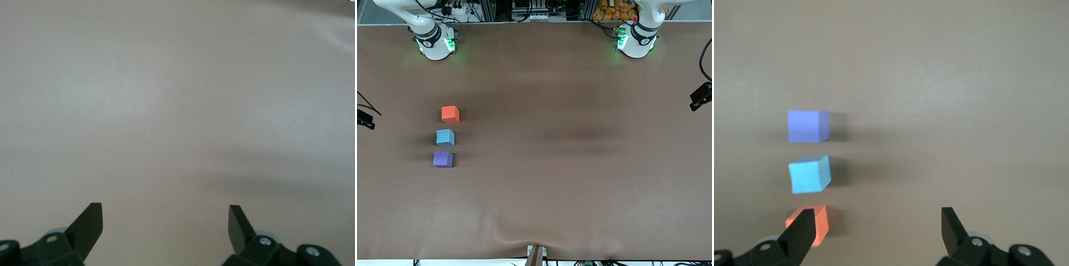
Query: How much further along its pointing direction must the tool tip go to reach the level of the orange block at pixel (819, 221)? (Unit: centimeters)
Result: 27.2
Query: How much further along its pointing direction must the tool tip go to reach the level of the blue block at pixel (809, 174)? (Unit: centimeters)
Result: 25.1
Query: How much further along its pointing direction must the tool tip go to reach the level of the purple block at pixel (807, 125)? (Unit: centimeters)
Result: 25.3
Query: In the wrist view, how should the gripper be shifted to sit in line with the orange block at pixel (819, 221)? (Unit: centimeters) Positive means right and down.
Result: (-14.0, 15.9)
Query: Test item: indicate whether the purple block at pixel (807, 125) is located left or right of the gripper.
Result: left
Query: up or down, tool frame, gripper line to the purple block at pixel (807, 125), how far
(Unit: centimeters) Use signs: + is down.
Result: -4.6
